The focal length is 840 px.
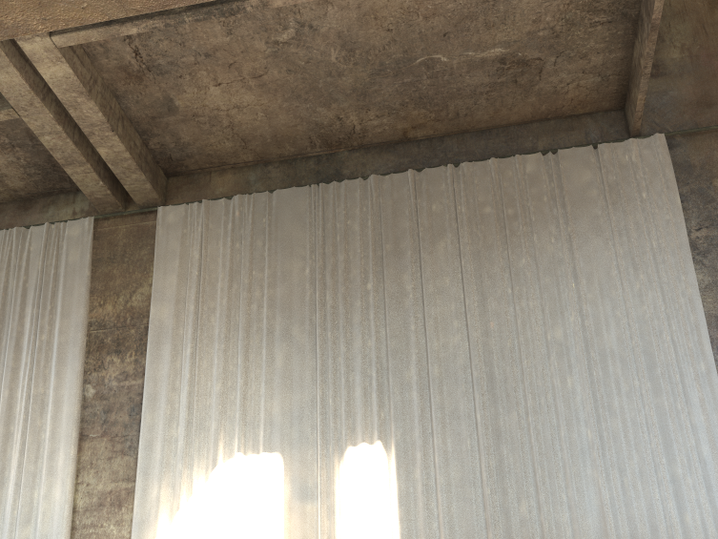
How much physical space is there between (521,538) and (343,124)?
6.61m

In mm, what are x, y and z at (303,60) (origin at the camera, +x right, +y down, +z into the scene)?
(-756, -2805, 11852)

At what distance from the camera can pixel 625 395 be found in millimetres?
10584

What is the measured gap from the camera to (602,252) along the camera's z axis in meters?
11.6

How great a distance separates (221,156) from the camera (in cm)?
1354

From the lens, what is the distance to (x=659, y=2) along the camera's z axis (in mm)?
10495

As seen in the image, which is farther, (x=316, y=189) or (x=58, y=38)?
(x=316, y=189)

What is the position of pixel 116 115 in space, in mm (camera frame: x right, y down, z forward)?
(-3459, -2167, 12285)

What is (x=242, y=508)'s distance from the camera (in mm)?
10726

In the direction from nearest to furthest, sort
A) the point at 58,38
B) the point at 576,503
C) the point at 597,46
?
the point at 576,503 < the point at 58,38 < the point at 597,46

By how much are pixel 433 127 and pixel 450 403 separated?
4.46 m

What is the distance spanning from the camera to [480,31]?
37.8ft

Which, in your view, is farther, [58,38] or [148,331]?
[148,331]

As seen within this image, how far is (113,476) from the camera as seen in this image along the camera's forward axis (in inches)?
451

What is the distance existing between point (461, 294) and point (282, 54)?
4035 mm

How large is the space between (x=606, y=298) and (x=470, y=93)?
11.7 feet

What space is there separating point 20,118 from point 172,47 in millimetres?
2803

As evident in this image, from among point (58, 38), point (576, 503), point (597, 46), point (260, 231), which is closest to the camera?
point (576, 503)

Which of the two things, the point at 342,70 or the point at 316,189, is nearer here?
the point at 342,70

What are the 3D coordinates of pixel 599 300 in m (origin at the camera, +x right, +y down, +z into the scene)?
(3.20, 0.42, 11.27)

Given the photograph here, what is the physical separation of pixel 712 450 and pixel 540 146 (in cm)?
516

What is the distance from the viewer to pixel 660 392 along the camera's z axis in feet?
34.5

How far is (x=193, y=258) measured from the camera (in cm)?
1284
